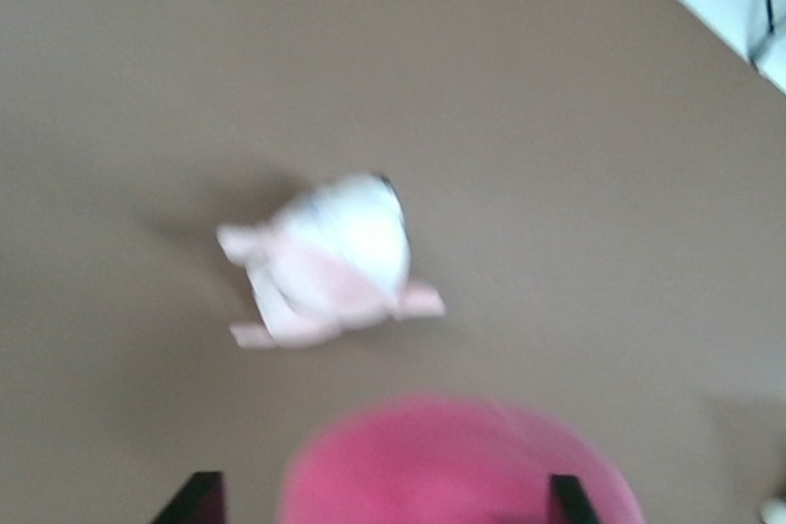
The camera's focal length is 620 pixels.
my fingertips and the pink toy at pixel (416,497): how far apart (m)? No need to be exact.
About 0.01 m from the pink toy at pixel (416,497).
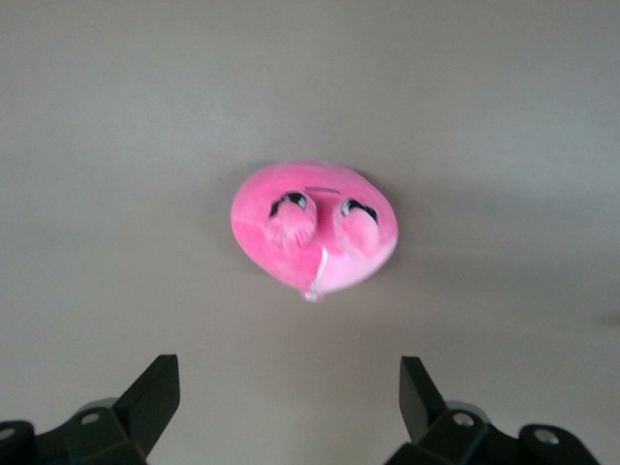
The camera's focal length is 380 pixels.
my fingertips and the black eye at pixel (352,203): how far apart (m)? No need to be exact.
About 0.20 m from the black eye at pixel (352,203).
